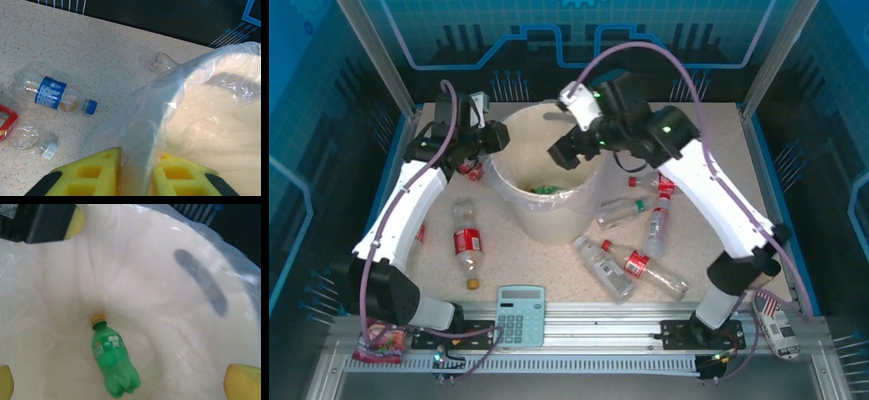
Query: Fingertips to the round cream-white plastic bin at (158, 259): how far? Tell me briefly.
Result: Looks like 20.3 centimeters.
